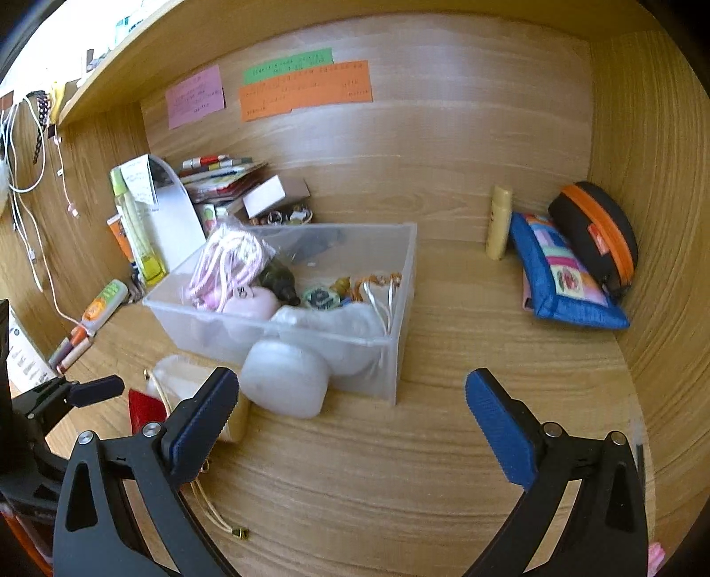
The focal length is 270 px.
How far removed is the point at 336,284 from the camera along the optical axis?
0.304 metres

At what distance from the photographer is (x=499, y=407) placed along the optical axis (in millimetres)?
78

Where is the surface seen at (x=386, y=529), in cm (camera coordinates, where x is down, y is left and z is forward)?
(14.7, -2.2, 12.6)

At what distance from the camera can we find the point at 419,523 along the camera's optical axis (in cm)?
12.6

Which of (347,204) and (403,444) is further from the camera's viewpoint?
(347,204)

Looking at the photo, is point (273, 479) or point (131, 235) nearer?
point (273, 479)

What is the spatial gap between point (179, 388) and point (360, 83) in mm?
393

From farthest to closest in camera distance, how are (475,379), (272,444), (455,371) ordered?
1. (455,371)
2. (272,444)
3. (475,379)

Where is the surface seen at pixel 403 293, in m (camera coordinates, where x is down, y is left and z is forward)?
(-0.002, -0.036, 0.187)

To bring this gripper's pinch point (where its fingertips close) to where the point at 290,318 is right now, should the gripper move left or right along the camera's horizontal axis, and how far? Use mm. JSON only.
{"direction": "left", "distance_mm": 37}

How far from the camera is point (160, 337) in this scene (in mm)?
291

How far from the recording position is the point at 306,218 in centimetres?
37.6

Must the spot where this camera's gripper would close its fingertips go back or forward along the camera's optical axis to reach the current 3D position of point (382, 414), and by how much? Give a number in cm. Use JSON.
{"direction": "forward", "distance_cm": 6.8}

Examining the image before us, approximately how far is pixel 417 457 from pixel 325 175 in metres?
0.375

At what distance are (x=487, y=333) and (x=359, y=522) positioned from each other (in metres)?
0.205

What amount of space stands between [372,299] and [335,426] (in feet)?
0.333

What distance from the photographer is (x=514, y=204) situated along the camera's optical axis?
32.7cm

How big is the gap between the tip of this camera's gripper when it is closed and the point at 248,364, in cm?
9.2

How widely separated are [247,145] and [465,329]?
414 millimetres

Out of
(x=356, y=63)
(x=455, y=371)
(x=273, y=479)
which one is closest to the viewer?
(x=273, y=479)

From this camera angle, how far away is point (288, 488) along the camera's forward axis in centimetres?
15.4

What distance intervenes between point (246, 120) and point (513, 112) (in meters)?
0.390

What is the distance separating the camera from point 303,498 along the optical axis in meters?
0.148

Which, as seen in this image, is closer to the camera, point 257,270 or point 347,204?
point 257,270

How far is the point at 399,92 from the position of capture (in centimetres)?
28.1

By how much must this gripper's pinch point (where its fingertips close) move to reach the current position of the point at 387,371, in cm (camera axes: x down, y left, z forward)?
(1.3, -2.3, 4.6)

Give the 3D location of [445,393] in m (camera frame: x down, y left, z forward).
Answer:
(0.079, -0.077, 0.204)
